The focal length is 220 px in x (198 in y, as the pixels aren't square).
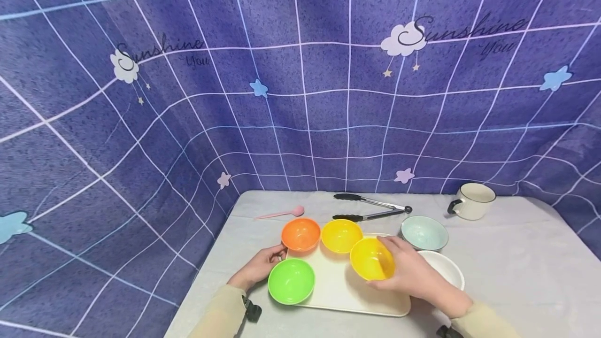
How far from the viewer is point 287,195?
0.83m

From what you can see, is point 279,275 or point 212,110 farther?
point 212,110

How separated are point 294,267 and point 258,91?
483mm

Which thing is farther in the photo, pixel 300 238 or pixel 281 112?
pixel 300 238

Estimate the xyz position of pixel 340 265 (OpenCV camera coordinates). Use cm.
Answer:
(9.1, 28.4, 59.2)

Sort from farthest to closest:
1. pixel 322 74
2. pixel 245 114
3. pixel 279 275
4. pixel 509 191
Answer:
pixel 509 191 > pixel 245 114 > pixel 279 275 > pixel 322 74

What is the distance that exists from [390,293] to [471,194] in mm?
380

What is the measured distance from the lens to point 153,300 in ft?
1.68

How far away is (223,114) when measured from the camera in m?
0.62

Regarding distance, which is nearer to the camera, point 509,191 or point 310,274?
point 310,274

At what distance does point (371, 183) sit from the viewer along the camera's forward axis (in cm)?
75.4

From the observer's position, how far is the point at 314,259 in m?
0.62

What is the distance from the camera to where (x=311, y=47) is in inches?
18.28

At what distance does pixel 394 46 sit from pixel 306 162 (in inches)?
16.10

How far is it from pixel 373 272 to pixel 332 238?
0.14 m

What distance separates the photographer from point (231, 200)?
0.85 meters

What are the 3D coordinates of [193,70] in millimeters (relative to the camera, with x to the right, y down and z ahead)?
(-270, -261, 534)

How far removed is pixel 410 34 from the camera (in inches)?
15.46

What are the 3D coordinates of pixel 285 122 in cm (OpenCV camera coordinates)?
(-5.6, -13.6, 59.6)

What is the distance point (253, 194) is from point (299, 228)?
0.920ft

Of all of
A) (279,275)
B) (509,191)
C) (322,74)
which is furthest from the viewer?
(509,191)

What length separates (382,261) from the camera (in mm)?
525

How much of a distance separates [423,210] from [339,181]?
28.2 centimetres
